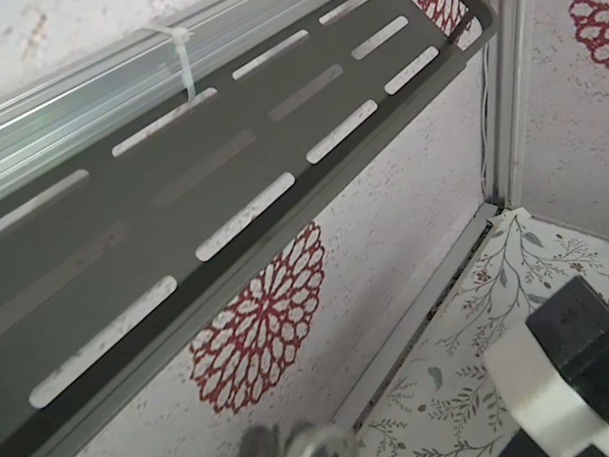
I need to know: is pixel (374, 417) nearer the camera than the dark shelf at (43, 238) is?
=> no
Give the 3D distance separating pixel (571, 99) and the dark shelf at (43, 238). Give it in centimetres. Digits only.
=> 67.7
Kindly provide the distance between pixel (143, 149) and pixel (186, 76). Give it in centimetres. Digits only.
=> 4.8
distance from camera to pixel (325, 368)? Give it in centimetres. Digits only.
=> 56.2
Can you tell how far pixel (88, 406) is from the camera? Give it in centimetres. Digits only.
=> 22.6
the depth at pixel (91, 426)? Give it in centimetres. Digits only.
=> 22.8
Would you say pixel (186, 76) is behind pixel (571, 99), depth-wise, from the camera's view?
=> no
